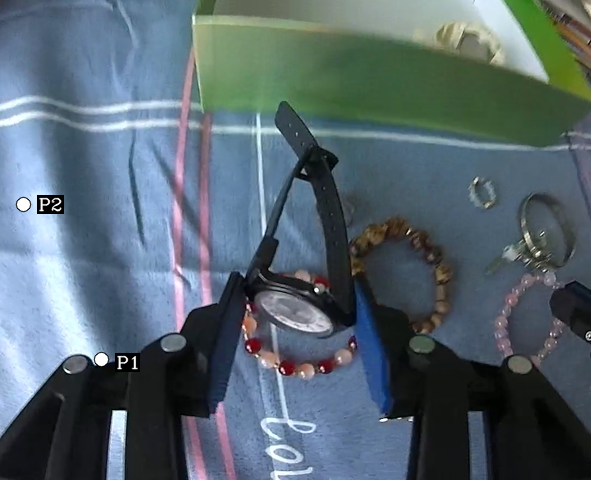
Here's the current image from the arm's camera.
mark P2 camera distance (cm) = 15
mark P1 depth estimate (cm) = 14
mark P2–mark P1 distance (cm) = 10
